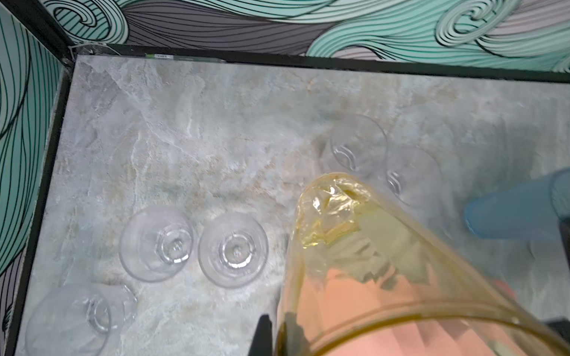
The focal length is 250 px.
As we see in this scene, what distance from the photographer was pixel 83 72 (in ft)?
1.39

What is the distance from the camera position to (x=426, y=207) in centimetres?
43.9

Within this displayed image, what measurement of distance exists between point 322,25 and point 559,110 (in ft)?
1.68

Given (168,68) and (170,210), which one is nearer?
(170,210)

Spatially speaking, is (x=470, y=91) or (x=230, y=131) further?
(x=470, y=91)

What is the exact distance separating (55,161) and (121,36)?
0.24 m

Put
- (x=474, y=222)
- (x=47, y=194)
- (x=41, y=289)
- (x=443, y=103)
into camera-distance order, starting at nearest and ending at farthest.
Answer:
1. (x=41, y=289)
2. (x=47, y=194)
3. (x=474, y=222)
4. (x=443, y=103)

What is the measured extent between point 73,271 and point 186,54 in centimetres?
38.1

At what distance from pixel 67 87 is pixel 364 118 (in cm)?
54.1

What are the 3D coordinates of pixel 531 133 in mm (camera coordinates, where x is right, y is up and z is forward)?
(479, 80, 506)

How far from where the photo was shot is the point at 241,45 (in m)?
0.48

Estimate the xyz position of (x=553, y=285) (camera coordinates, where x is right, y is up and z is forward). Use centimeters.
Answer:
(44.9, -16.9, 43.2)

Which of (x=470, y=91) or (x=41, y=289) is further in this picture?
(x=470, y=91)

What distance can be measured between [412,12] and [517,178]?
341mm

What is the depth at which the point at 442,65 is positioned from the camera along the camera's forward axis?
54.1cm

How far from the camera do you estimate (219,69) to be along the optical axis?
0.46 metres

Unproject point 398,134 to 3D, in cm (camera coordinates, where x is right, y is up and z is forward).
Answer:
(20.6, 7.4, 46.8)

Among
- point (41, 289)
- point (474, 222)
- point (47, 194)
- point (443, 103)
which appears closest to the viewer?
point (41, 289)

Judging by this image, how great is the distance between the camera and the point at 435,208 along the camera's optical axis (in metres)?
0.44

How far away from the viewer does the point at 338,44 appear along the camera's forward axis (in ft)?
1.60

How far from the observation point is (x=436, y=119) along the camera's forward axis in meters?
0.49

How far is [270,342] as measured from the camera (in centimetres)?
7.8

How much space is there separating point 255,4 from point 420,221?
43.3 centimetres
